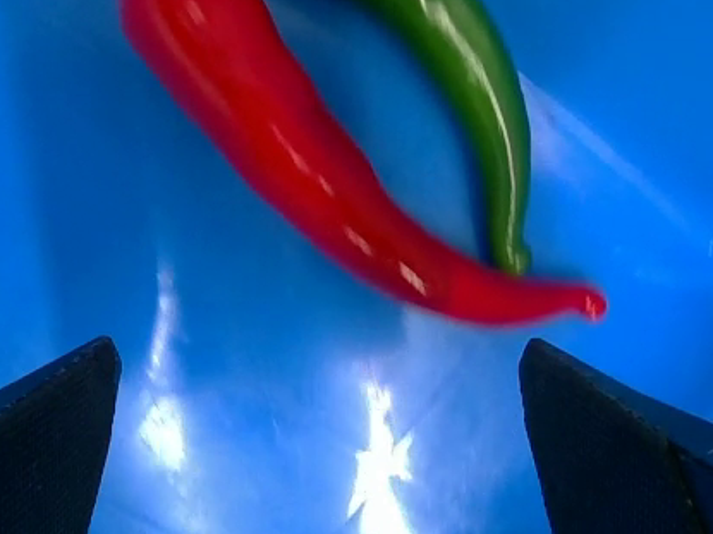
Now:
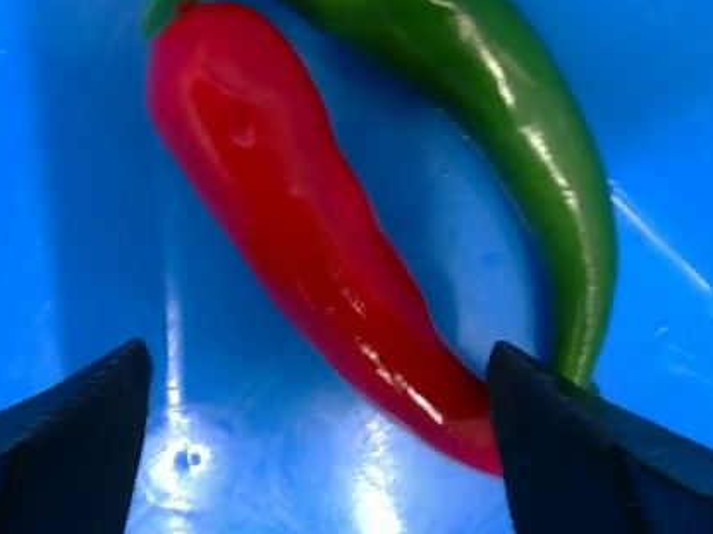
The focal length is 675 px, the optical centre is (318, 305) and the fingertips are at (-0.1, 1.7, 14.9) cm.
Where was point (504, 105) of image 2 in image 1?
out of view
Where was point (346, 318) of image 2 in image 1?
[317, 199]
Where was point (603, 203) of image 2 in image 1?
[510, 77]
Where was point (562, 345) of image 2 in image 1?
[493, 215]
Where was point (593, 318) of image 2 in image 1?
[516, 188]
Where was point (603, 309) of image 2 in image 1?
[524, 178]
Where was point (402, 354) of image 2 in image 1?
[372, 227]
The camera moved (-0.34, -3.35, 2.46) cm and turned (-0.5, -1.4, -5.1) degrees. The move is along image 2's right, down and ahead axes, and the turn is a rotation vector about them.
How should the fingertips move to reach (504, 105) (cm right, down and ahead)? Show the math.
Same point in image 1: out of view, so can't triangulate
Depth ≈ 13.7 cm
Right of the camera = (x − centre x) × depth / focal length = (504 − 318) × 13.7 / 675 = 3.8 cm
Down from the camera = (y − centre y) × depth / focal length = (105 − 305) × 13.7 / 675 = -4.1 cm
Offset = (right, down, depth) − fingertips = (3.8, -4.1, 13.7) − (-0.1, 1.7, 14.9) = (3.9, -5.8, -1.2) cm
Would the fingertips close on that exact spot? no
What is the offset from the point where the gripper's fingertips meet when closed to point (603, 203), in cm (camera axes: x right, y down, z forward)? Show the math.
Same point in image 1: (510, 77)
Lens distortion: small
Corrected for the turn = (510, 77) rotated by (0.5, 1.4, 5.1) degrees = (549, 88)
Disparity in y = 88 − 203 = -115 px
Pixels from centre = 88 − 305 = -217 px
Depth = (focal length × move down − pixels from centre × move ahead) / disparity = (675 × (-3.35) − (-217) × 2.46) / (-115) = (-2261.25 − (-533.82)) / (-115) = -1727.43 / (-115) = 15.0 cm
Right of the camera = (x − centre x) × depth / focal length = (603 − 318) × 15.0 / 675 = 6.3 cm
Down from the camera = (y − centre y) × depth / focal length = (203 − 305) × 15.0 / 675 = -2.3 cm
Offset = (right, down, depth) − fingertips = (6.3, -2.3, 15.0) − (-0.1, 1.7, 14.9) = (6.4, -4.0, 0.1) cm
Would the fingertips close on that exact spot? no
